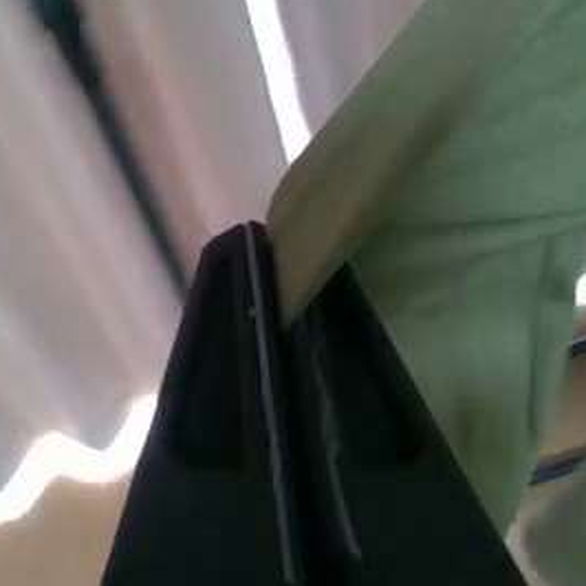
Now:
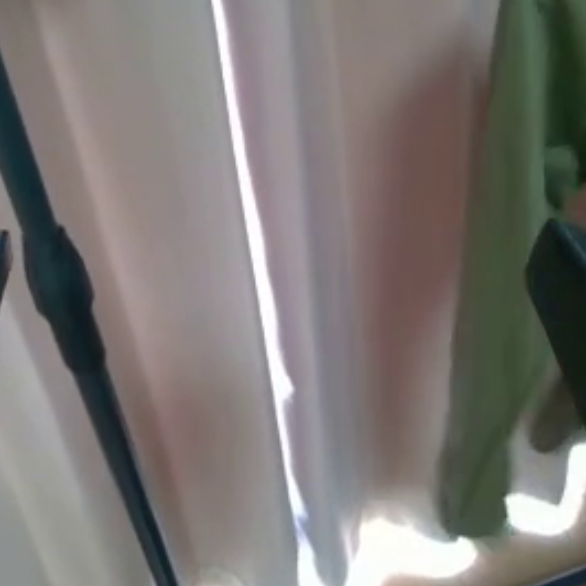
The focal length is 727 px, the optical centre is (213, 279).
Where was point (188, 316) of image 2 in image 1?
[211, 75]
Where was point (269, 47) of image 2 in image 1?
out of view
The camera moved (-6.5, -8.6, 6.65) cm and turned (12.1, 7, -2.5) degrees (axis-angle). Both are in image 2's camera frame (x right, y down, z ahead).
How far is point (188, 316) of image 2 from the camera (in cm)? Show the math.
Same point in image 1: (211, 75)
Lens distortion: small
Without the rotation = (211, 75) rotated by (-12.1, -7, 2.5) degrees = (128, 231)
Parallax in y = 231 - 316 = -85 px
Pixels from centre = 231 - 279 = -48 px
Depth = (focal length * move down - pixels from centre * move ahead) / parallax = (727 * (-8.6) - (-48) * 6.65) / (-85) = (-6252.2 - (-319.2)) / (-85) = -5933 / (-85) = 69.8 cm
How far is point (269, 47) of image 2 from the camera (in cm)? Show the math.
Same point in image 1: out of view, so can't triangulate
Depth ~ 52.4 cm
